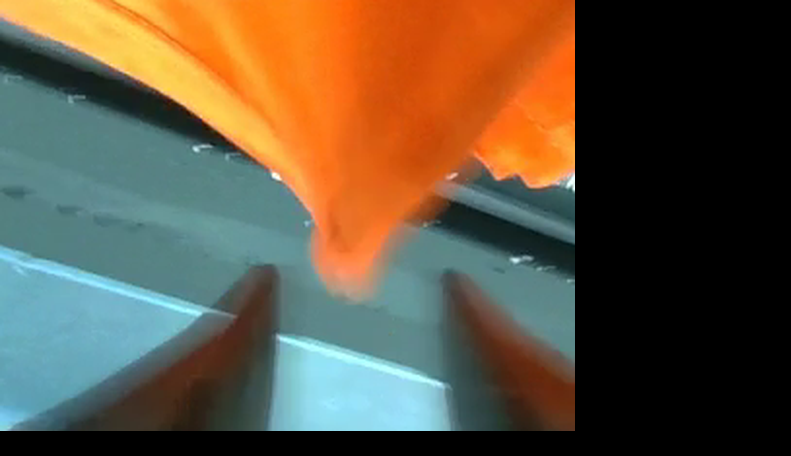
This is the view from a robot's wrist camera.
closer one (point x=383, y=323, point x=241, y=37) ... Point x=241, y=37.
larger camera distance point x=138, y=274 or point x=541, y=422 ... Point x=138, y=274.
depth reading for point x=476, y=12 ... 14cm.
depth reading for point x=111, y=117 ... 22cm.
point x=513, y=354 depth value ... 10cm.
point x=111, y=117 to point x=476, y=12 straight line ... 12cm.
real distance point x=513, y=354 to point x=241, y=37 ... 9cm.
